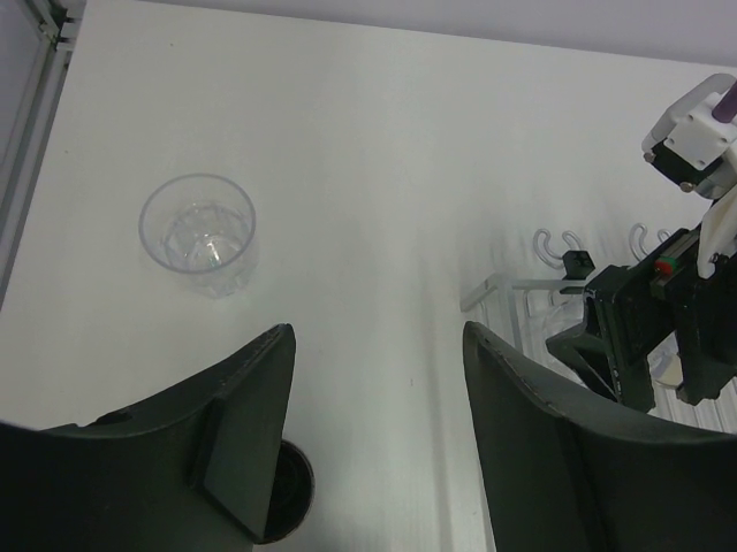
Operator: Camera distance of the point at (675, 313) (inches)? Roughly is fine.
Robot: Around 8 in.
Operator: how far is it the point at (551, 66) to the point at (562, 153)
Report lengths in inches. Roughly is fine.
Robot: Around 5 in.
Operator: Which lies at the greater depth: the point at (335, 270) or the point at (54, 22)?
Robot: The point at (54, 22).
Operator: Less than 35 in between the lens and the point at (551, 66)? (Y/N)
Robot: Y.
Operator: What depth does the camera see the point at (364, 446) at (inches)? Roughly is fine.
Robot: Around 15 in.
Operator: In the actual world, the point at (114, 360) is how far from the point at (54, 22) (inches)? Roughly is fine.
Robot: Around 16 in.
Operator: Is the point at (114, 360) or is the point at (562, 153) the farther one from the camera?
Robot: The point at (562, 153).
